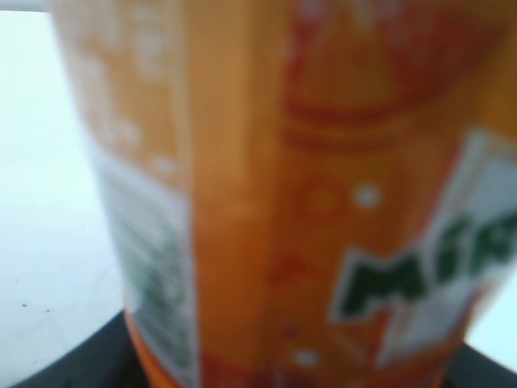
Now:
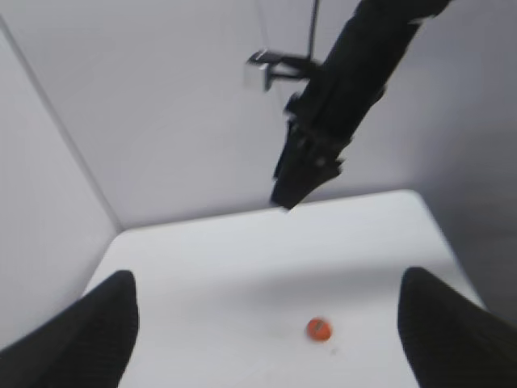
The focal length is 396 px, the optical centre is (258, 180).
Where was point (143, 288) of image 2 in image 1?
out of view
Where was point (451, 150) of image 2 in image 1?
out of view
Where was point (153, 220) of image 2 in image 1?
out of view
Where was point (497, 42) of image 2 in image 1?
out of view
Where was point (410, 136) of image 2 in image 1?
out of view
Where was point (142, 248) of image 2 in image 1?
out of view
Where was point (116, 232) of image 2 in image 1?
out of view
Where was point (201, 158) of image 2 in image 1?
out of view
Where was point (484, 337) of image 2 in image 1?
on the gripper
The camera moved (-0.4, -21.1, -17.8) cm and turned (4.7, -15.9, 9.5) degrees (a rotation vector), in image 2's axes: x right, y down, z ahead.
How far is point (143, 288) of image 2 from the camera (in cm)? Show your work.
Same point in image 1: out of view, so can't triangulate
Depth by eye ≈ 63.3 cm
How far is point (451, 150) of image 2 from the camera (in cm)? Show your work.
Same point in image 1: out of view, so can't triangulate
Depth by eye ≈ 64.9 cm
